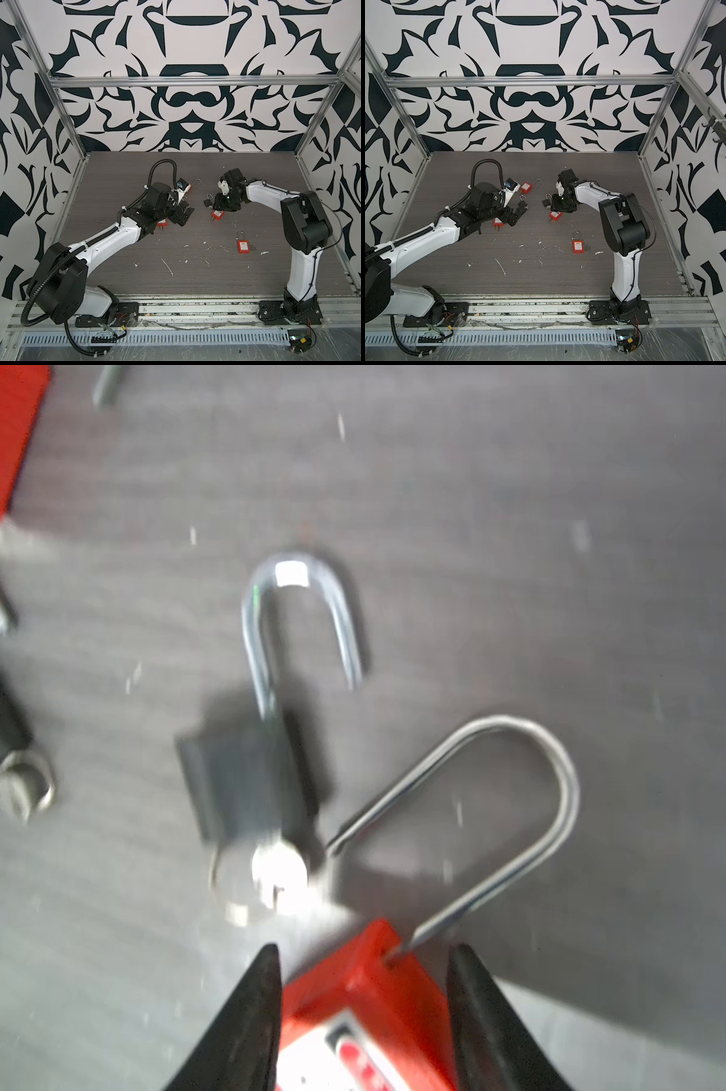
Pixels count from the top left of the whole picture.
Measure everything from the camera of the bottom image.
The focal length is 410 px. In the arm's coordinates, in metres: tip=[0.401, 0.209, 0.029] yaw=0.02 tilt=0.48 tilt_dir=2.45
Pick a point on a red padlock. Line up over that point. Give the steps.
Red padlock: at (365, 1007)
Going straight down, the gripper lands at: (362, 964)
Gap right in the picture ≈ 0.005 m
Gap up in the picture ≈ -0.002 m
Picture right, in the arm's axes = (cos(yaw), sin(yaw)) = (cos(0.02), sin(0.02)) = (1.000, 0.020)
Picture up, in the arm's axes = (-sin(yaw), cos(yaw)) = (-0.020, 1.000)
Move = gap right * picture right + gap up * picture up = 0.005 * (1.000, 0.020) + (-0.002) * (-0.020, 1.000) = (0.005, -0.002) m
New position = tip + move = (0.401, 0.209) + (0.005, -0.002) = (0.406, 0.207) m
Distance to move = sqrt(0.005^2 + (-0.002)^2) = 0.005 m
Lined up already (within 0.02 m)? 0.005 < 0.02, so yes
